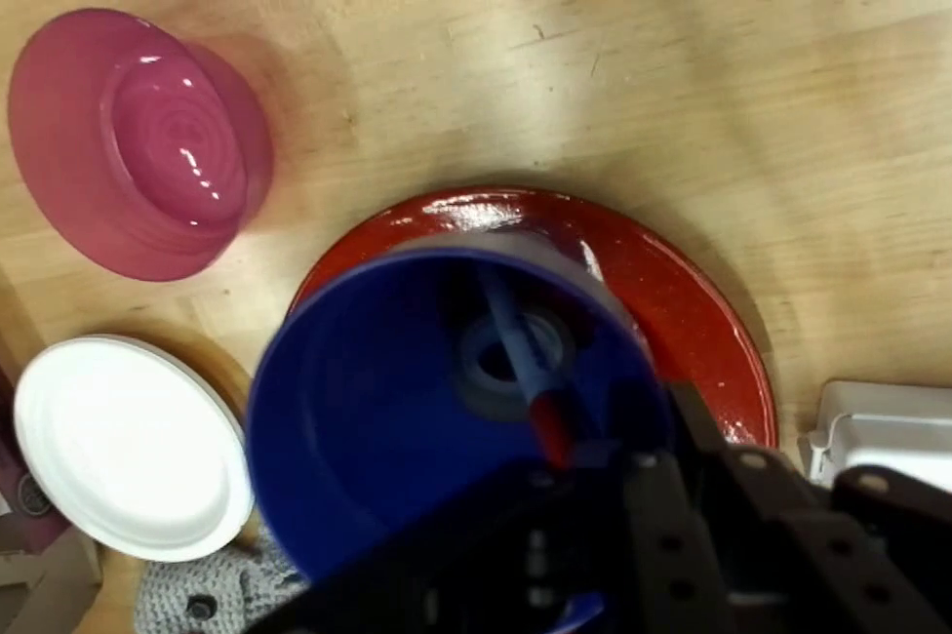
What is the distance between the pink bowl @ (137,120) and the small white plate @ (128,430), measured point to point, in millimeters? They're about 183 millimeters apart.
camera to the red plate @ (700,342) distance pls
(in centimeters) Maybe 32.0 centimeters.
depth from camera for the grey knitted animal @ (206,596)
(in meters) About 0.442 meters from the camera.
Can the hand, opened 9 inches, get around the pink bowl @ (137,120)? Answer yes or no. yes
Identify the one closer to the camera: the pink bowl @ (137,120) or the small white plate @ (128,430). Pretty sure it's the pink bowl.
